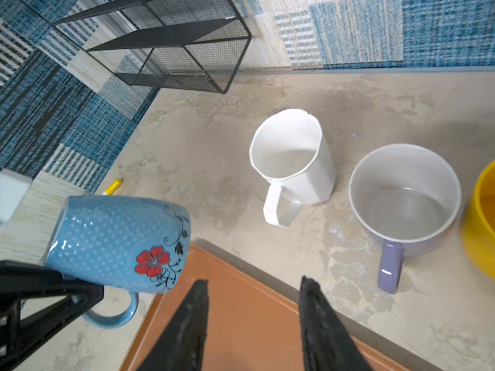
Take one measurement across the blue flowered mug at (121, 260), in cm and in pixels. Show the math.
Real span ≈ 10.9 cm
Edges: (50, 239), (178, 278)
Span in pixels = √((178 - 50)² + (278 - 239)²) = 134 px
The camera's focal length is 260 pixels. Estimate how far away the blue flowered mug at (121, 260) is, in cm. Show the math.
Depth = focal length · real span / span in pixels = 260 · 10.9 / 134 = 21.1 cm
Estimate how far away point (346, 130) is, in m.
0.380
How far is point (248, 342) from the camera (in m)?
0.303
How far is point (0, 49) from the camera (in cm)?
51.2
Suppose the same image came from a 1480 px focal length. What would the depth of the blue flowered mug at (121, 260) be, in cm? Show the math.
Depth = focal length · real span / span in pixels = 1480 · 10.9 / 134 = 120.4 cm
